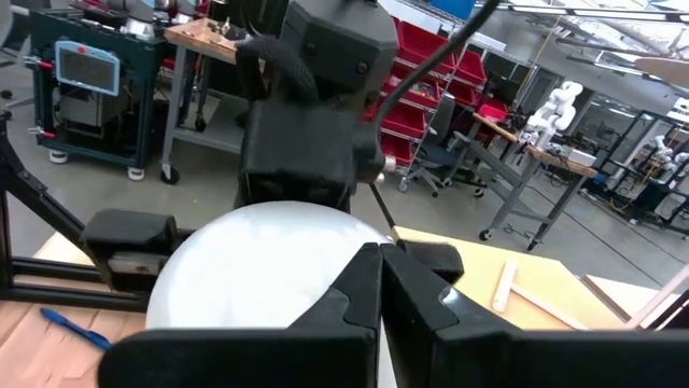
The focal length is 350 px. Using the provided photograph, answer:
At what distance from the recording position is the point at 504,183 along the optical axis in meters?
3.689

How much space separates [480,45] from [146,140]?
4091 mm

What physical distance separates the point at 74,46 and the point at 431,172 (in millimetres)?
3334

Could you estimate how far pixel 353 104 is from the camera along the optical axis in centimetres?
20.3

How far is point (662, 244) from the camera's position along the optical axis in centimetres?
503.8

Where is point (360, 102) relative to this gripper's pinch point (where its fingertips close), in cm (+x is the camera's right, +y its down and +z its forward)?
(-0.3, -7.3, 9.4)

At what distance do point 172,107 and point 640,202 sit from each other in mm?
6410

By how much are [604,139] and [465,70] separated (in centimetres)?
301.1

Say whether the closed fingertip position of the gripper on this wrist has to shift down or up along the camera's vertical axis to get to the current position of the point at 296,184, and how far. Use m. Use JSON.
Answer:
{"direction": "up", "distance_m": 0.024}

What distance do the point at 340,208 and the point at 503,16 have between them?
558.5 cm

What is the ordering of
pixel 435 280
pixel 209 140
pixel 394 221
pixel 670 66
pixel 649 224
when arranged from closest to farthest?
pixel 435 280
pixel 670 66
pixel 209 140
pixel 394 221
pixel 649 224

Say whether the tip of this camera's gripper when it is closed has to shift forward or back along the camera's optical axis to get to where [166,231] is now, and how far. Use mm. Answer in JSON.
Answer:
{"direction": "forward", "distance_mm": 49}

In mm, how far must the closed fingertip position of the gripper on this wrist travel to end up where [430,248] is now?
81

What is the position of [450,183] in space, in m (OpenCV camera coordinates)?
(1.265, -0.146, 4.207)

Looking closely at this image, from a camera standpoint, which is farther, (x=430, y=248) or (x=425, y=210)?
(x=425, y=210)

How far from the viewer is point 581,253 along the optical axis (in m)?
3.786

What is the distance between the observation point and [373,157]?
0.170 m

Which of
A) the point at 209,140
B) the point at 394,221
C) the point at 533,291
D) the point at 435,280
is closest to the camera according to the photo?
the point at 435,280

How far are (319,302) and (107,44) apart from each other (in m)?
2.371

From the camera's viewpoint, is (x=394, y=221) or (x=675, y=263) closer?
(x=394, y=221)

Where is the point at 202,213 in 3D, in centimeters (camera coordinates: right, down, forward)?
(-90.6, 11.4, 217.4)

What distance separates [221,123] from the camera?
2640mm

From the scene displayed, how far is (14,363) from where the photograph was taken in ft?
1.477

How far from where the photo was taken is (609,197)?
546.6 cm

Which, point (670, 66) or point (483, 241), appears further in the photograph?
point (483, 241)

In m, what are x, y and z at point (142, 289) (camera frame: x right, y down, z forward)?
(-0.106, 0.049, 0.179)

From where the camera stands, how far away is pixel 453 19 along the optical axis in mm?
3116
